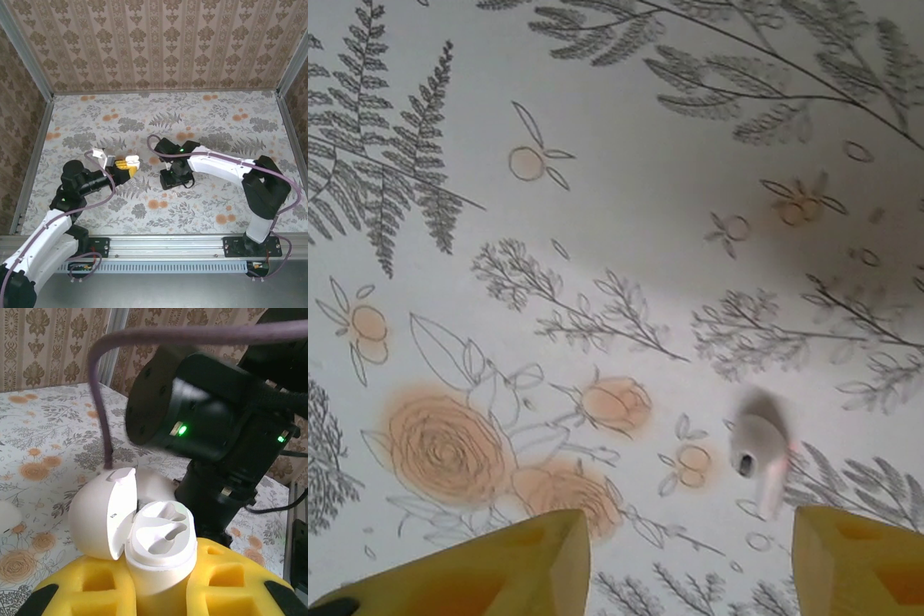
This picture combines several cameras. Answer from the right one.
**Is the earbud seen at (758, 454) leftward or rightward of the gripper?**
right

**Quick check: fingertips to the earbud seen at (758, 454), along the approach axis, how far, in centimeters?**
4.5 cm

